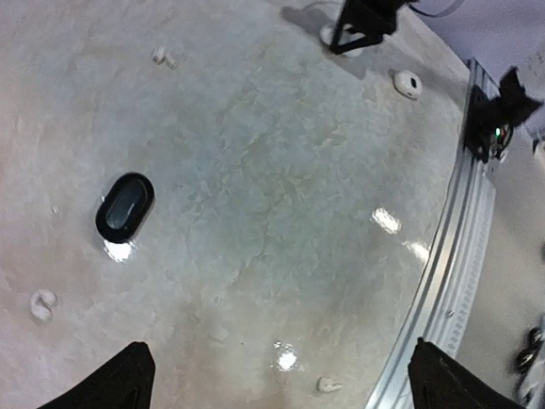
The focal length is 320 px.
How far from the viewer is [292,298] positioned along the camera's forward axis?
0.320m

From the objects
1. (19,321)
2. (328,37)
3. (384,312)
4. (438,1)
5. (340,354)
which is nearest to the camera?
(19,321)

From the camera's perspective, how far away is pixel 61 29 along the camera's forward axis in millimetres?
287

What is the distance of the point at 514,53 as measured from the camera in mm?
553

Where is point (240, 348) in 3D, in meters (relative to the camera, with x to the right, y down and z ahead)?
(-0.031, 0.139, 0.288)

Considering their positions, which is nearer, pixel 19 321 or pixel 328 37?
pixel 19 321

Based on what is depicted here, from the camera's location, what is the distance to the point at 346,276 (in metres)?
0.349

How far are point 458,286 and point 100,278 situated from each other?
18.36 inches

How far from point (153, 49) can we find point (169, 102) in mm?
77

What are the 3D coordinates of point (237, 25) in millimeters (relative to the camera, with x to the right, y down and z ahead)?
(-47, -236, 379)

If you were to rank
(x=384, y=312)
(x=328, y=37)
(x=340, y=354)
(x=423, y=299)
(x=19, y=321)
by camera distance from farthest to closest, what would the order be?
(x=328, y=37)
(x=423, y=299)
(x=384, y=312)
(x=340, y=354)
(x=19, y=321)

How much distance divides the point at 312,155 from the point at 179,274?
20.0 cm

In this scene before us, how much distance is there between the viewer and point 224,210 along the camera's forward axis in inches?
12.45

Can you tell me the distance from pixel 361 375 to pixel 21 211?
1.311 feet

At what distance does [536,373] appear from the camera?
1.439 ft

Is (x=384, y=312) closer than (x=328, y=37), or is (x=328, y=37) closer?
(x=384, y=312)

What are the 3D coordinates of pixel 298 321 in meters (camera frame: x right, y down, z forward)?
(0.027, 0.121, 0.316)

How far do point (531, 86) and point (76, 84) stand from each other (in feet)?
2.147

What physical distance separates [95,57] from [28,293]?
25.6 cm

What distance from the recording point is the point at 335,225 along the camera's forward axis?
1.178 ft

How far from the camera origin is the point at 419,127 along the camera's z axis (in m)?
0.462

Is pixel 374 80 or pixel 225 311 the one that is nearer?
pixel 225 311

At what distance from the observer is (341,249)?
1.164ft
